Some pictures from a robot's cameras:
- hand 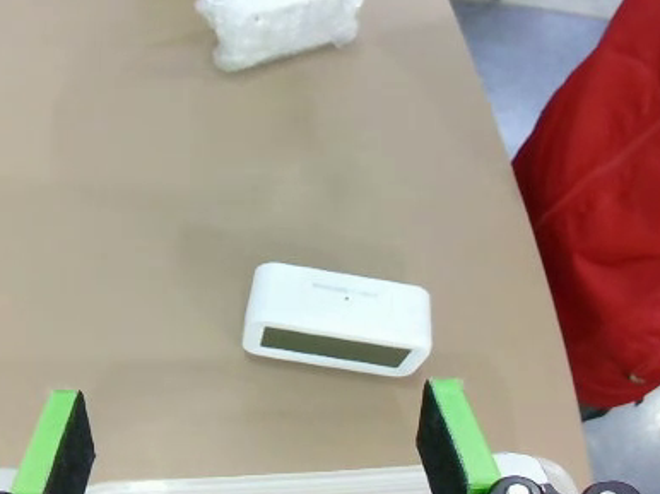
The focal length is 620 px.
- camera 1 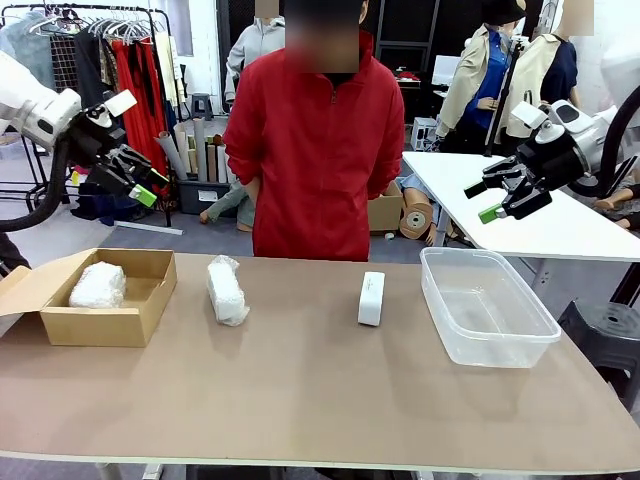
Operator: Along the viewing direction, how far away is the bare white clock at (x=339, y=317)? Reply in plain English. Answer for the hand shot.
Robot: I'd estimate 17 inches.
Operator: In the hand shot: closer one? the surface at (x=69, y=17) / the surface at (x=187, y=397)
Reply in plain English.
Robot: The surface at (x=187, y=397) is closer.
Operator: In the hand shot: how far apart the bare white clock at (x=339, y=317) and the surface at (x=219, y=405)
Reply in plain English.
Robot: Estimated: 5 inches.
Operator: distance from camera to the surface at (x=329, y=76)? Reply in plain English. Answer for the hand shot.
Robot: Estimated at 25 inches.
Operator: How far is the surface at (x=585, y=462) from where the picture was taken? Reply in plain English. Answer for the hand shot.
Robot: I'd say 19 inches.
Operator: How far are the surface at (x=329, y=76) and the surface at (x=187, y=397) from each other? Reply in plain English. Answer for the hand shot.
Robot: About 15 inches apart.
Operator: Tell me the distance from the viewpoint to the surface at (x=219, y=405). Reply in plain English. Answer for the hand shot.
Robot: 18 inches or so.
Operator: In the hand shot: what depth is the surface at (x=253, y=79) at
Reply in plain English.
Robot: Looks like 25 inches.
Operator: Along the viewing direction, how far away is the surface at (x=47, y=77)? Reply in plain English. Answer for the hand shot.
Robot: It's about 23 inches away.
